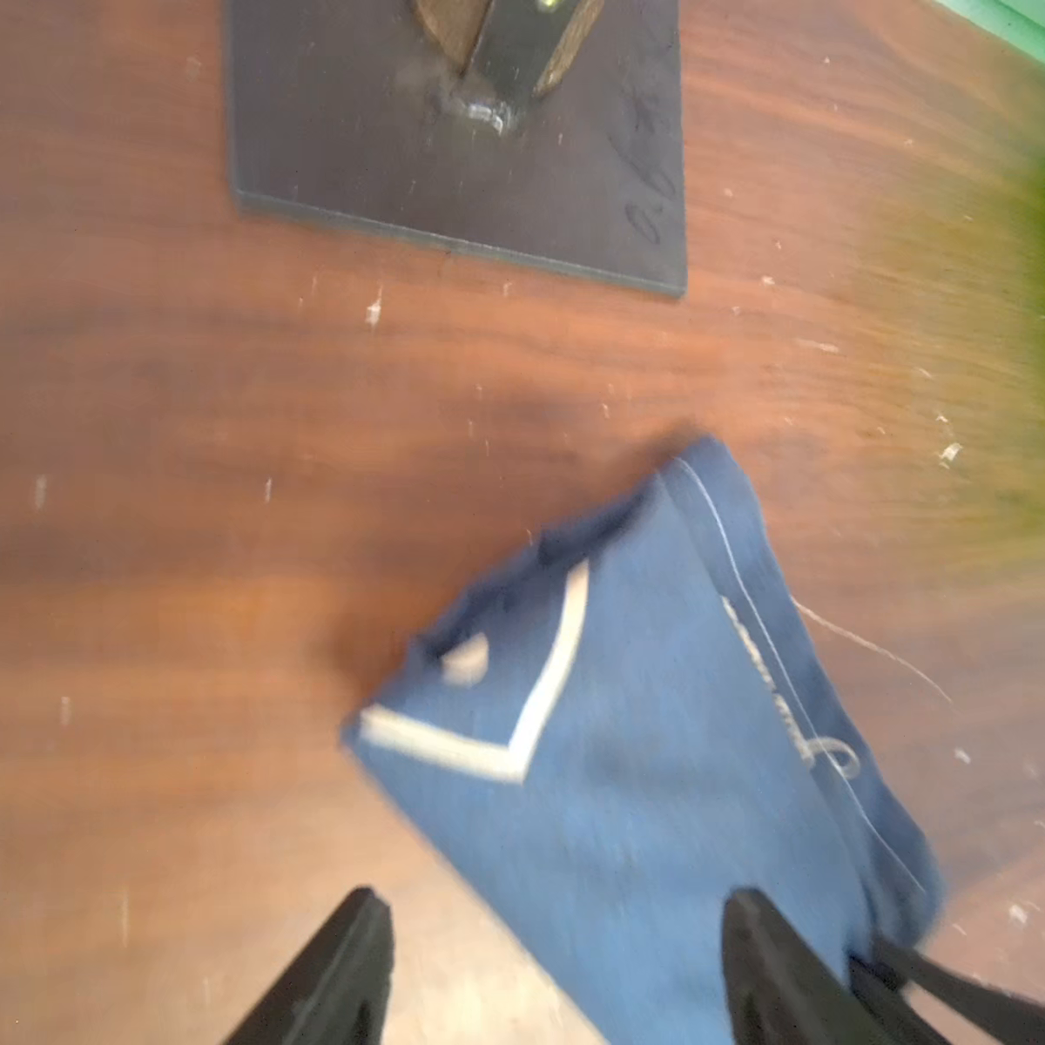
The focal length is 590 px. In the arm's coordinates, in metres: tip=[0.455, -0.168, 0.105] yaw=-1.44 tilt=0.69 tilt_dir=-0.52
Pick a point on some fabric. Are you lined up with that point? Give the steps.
Fabric: at (610, 734)
Spot straight below the gripper: (436, 765)
Offset right in the picture: about 0.055 m
Offset up in the picture: about 0.001 m
Picture right, in the arm's axes = (cos(yaw), sin(yaw)) = (cos(-1.44), sin(-1.44)) = (0.130, -0.991)
Picture up, in the arm's axes = (-sin(yaw), cos(yaw)) = (0.991, 0.130)
Move = offset right * picture right + offset up * picture up = 0.055 * (0.130, -0.991) + 0.001 * (0.991, 0.130) = (0.008, -0.054) m
Target = tip + move = (0.455, -0.168) + (0.008, -0.054) = (0.463, -0.222) m
Length of the move = sqrt(0.008^2 + (-0.054)^2) = 0.055 m
Lined up (within 0.02 m)? 0.055 >= 0.02, so no
